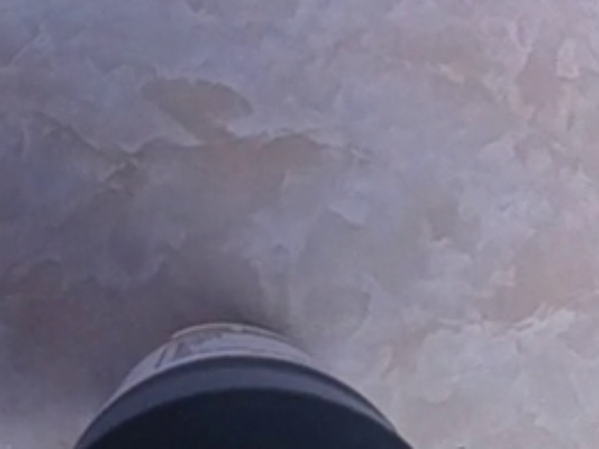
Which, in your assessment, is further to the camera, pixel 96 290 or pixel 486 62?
pixel 486 62

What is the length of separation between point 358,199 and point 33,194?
8.6 centimetres

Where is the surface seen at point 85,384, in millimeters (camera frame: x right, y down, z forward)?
(-53, 41, 196)

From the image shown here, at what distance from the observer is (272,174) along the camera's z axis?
0.693 feet

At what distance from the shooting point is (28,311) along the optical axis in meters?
0.20

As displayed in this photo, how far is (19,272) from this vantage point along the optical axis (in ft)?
0.66

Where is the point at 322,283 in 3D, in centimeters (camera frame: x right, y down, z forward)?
(0.6, 1.5, 20.6)

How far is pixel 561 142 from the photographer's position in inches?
8.62

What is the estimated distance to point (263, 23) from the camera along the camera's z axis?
221 mm

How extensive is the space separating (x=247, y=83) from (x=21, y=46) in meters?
0.07

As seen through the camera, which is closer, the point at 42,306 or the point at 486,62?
the point at 42,306

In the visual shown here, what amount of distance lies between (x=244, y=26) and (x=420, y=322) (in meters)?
0.09

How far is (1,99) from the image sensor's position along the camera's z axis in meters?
0.21

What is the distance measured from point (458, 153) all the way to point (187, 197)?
74 mm

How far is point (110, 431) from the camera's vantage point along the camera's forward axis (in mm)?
83

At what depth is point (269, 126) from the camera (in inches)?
8.43

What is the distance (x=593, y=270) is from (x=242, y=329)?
3.79 inches

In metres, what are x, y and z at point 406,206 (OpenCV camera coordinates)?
(0.028, -0.005, 0.212)

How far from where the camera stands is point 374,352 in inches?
8.00

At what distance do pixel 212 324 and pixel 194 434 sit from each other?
0.388 ft
